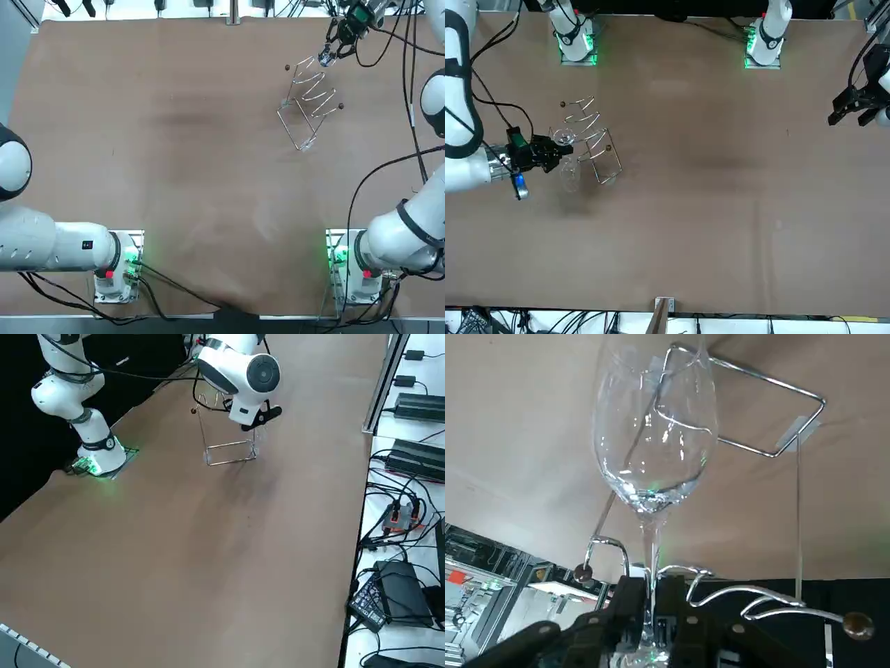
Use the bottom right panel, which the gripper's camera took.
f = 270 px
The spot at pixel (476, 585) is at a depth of 4.782m.
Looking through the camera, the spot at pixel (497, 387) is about 0.428m away.
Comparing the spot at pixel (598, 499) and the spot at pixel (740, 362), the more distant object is the spot at pixel (598, 499).
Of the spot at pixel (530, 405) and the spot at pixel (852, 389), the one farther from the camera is the spot at pixel (530, 405).
